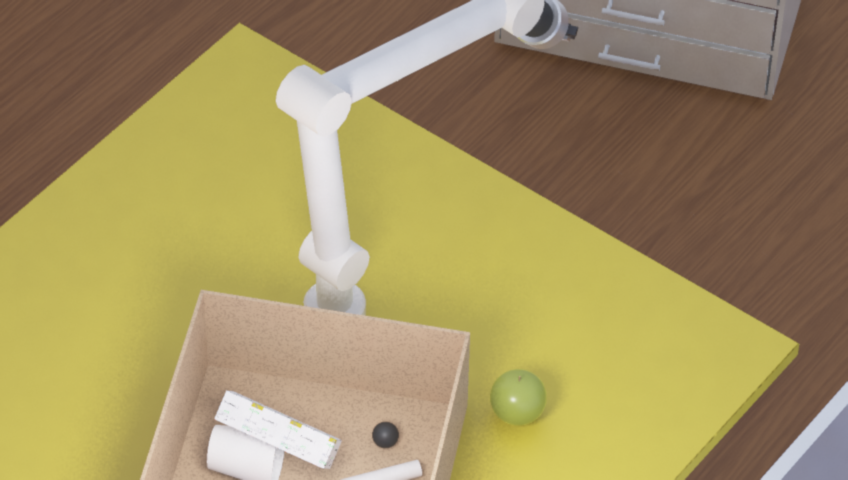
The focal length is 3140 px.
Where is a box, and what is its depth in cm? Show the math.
Position in the image: (278, 429)
Endpoints: (221, 404), (335, 455)
Span in the image = sqrt((335 - 221)^2 + (455 - 404)^2) = 125 px
Real span: about 18.2 cm
Distance from the camera = focal length * real span / span in the image = 3140 * 18.2 / 125 = 457.2 cm
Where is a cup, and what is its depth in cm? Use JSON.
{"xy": [243, 455], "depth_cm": 450.6}
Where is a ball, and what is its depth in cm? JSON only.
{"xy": [385, 434], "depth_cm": 458.3}
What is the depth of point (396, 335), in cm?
457.2
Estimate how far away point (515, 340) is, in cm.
475.5
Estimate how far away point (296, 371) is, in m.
4.681
